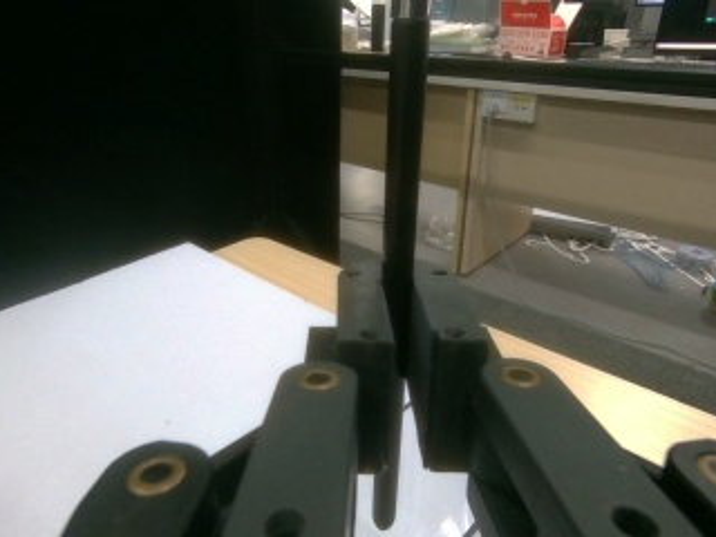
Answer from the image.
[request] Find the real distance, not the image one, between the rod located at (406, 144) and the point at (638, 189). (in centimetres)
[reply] Roughly 146.7 cm.
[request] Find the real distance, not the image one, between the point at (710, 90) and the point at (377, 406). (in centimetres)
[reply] Roughly 103.2 cm.
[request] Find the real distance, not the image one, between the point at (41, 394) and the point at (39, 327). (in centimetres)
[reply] Roughly 9.0 cm.
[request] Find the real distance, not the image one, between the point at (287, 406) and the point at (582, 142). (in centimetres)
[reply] Roughly 148.3 cm.
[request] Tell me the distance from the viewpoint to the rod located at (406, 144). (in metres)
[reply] Roughly 0.087 m.
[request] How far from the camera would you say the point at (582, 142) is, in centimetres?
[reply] It's 135.5 cm away.
